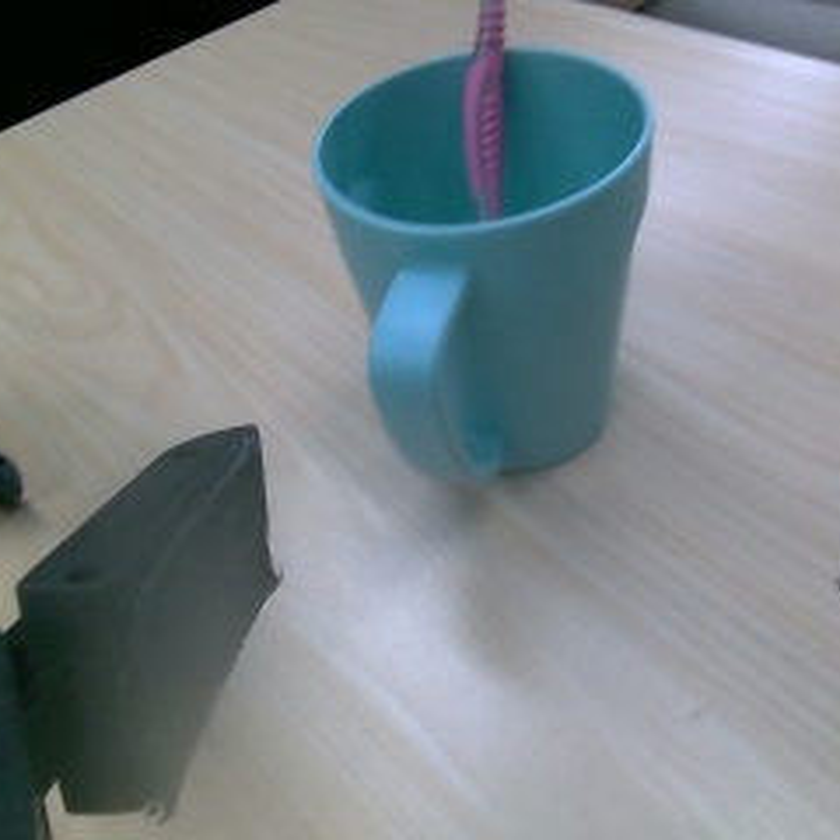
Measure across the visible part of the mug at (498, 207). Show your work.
Actual span ~ 12.5 cm
Edge pixels: (459, 58), (565, 461)
Apparent span = sqrt((565 - 459)**2 + (461 - 58)**2) = 417 px
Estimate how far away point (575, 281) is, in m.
0.183
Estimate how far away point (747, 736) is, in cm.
18.5
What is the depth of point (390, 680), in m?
0.205
